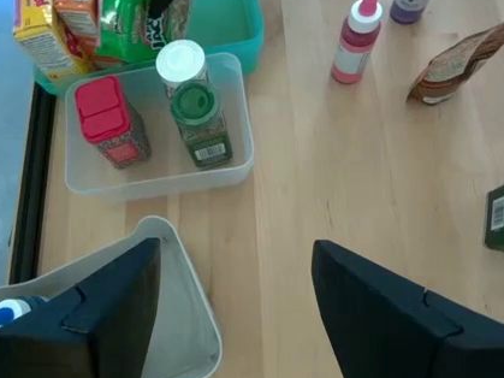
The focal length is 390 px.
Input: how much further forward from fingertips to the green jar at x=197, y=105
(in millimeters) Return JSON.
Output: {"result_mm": 243}
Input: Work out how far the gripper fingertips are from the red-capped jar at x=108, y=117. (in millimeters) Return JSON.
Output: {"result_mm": 293}
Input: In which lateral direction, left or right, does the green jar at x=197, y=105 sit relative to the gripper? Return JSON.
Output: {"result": "left"}
